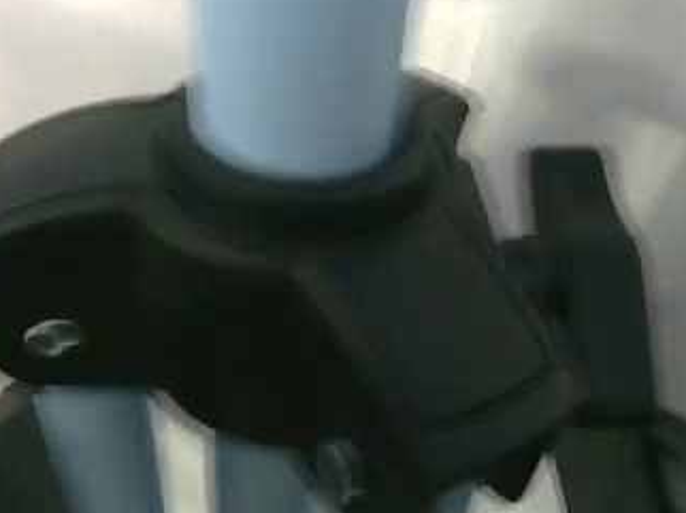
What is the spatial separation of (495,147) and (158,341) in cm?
7.6

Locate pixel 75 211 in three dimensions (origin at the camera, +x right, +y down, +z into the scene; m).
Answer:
(-0.026, -0.004, 0.080)

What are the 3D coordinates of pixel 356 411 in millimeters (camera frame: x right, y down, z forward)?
(1, 14, 77)

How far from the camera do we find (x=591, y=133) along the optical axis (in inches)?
5.15

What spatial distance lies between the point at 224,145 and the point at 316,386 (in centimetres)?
2.5

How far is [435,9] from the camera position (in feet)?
0.45

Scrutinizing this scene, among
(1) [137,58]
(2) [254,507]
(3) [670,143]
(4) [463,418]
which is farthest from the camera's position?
(1) [137,58]

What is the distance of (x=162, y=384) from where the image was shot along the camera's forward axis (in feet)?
0.29

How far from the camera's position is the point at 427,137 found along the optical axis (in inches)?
3.36

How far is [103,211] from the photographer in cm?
8.0

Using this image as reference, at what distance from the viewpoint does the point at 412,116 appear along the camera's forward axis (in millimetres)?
86

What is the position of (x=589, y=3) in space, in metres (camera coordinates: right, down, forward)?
(0.037, -0.038, 0.124)

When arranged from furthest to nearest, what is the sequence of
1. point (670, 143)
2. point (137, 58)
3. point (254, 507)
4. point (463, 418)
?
point (137, 58), point (670, 143), point (254, 507), point (463, 418)

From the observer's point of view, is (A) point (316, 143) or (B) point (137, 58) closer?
(A) point (316, 143)

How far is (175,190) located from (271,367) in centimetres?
2.0

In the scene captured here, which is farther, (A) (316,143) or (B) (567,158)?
(B) (567,158)

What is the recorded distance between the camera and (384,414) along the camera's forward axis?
74 millimetres

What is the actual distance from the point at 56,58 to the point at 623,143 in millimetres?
133

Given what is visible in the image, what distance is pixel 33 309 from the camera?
86mm

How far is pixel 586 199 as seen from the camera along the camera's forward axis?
10.7 cm

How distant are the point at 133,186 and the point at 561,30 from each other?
76mm

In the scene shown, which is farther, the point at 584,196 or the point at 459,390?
the point at 584,196

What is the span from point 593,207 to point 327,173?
0.04m
